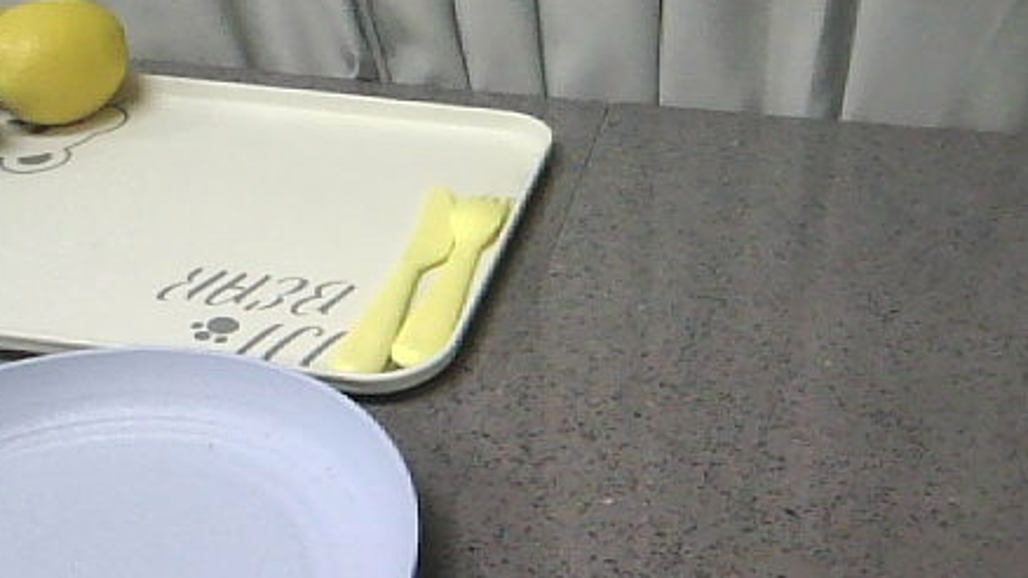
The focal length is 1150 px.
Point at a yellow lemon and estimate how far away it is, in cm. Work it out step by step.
Position in the image: (50, 57)
Edge pixels: (52, 1), (52, 123)
Size in pixels = 123 - 1 = 122 px
Physical size ≈ 6.5 cm
Distance from the camera = focal length · physical size / size in pixels = 1150 · 6.5 / 122 = 61.3 cm
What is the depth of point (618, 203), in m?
0.613
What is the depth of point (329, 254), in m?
0.557
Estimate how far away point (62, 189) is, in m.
0.602
